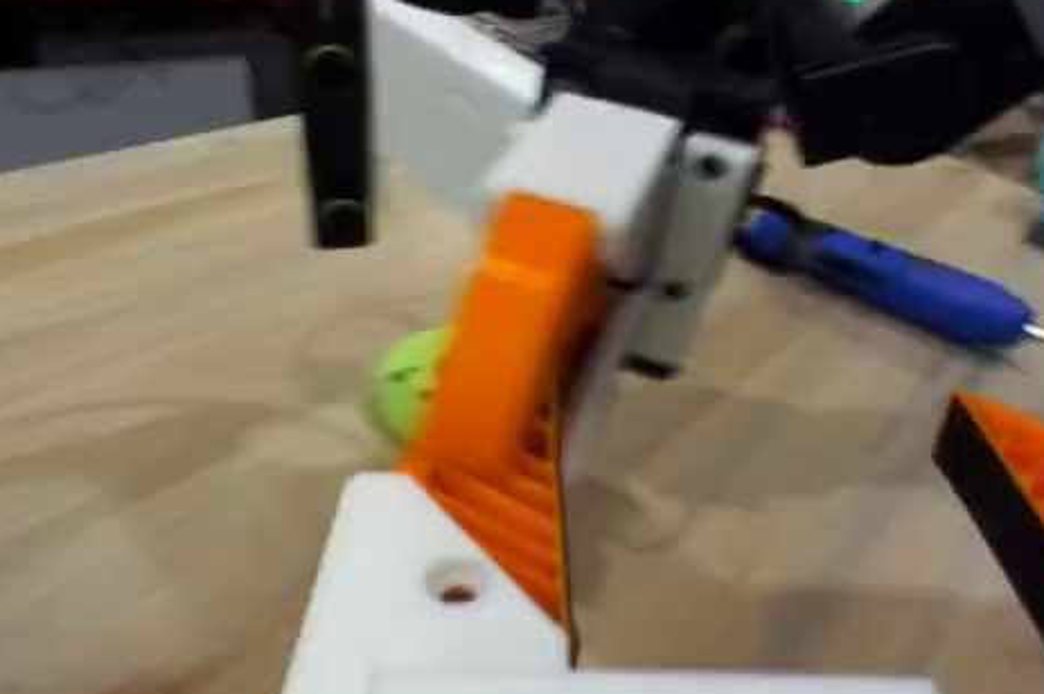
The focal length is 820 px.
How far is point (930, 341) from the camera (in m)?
0.58
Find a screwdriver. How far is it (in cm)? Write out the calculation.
Position in the image: (943, 298)
Edges: (890, 313), (913, 254)
Size in pixels = √((913 − 890)² + (313 − 254)²) = 63 px
Actual size ≈ 4.3 cm
Distance from the camera = focal length × actual size / size in pixels = 820 × 4.3 / 63 = 56.0 cm
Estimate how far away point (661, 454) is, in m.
0.43
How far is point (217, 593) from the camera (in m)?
0.32
